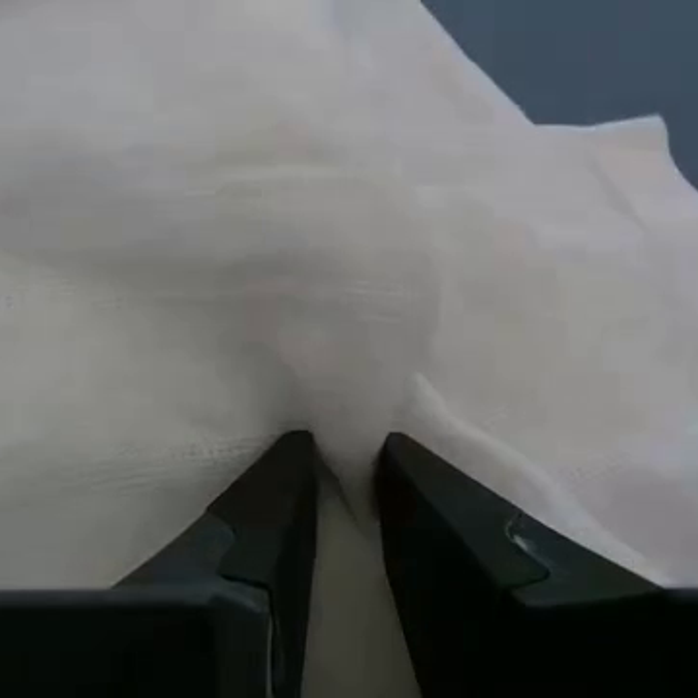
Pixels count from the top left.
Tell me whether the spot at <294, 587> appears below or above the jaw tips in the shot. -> Below.
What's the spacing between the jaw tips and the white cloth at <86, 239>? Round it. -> Around 6 centimetres.
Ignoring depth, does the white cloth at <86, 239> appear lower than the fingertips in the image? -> No.
